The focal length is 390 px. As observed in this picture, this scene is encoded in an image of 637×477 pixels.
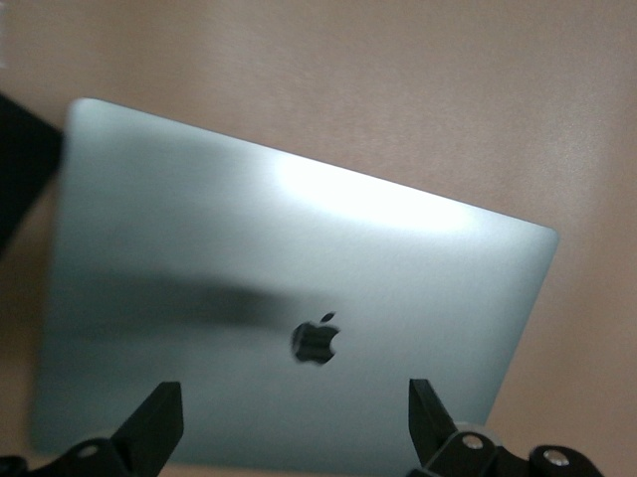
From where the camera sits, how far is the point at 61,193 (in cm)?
20.1

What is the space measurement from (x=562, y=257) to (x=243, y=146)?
9.30 inches

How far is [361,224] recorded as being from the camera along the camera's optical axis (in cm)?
23.5

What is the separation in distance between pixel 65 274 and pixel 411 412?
0.624 ft

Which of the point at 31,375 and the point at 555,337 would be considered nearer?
the point at 31,375

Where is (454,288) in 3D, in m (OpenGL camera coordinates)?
(0.089, -0.031, -0.259)

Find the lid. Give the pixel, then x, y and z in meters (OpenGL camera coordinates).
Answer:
(291,399), at (-0.020, -0.104, -0.255)

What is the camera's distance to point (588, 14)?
0.775 feet

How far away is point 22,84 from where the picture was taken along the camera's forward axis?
0.616ft

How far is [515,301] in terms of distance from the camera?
10.65 inches

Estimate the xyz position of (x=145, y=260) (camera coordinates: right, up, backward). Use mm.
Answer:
(-98, -10, -214)

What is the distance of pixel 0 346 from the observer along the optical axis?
0.215m

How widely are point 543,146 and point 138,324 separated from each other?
10.92 inches

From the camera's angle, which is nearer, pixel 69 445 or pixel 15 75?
pixel 15 75

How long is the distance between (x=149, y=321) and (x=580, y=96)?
0.304m

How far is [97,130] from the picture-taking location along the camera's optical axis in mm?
193

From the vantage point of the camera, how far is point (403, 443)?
28.3cm

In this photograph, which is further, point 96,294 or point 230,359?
point 230,359
